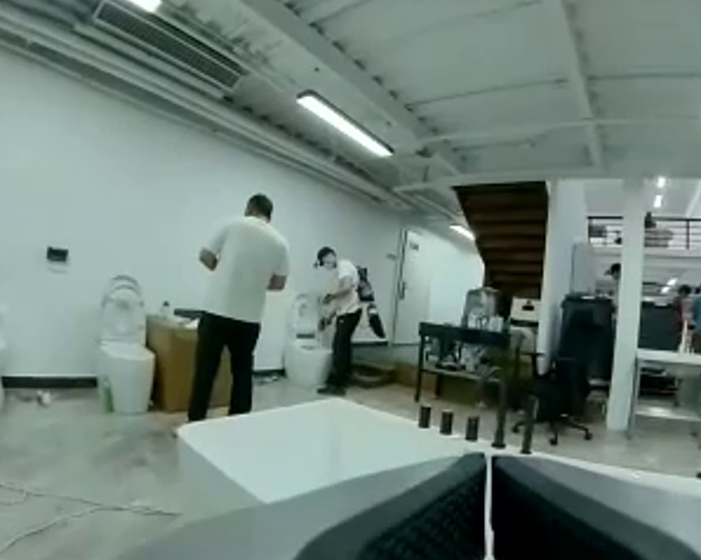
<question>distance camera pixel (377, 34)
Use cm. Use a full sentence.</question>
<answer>The estimated depth of pixel (377, 34) from the camera is 238.7 cm.</answer>
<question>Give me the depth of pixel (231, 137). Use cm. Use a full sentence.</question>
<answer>The z-distance from the camera to pixel (231, 137) is 388.1 cm.</answer>
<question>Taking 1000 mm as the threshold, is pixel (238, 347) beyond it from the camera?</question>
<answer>yes</answer>
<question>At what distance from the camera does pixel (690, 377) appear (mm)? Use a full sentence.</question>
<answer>The distance between the lens and pixel (690, 377) is 2263 mm.</answer>
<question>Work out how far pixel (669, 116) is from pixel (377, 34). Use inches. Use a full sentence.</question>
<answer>distance from pixel (669, 116) to pixel (377, 34) is roughly 102.4 in</answer>
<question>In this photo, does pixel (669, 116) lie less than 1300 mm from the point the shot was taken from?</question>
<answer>no</answer>
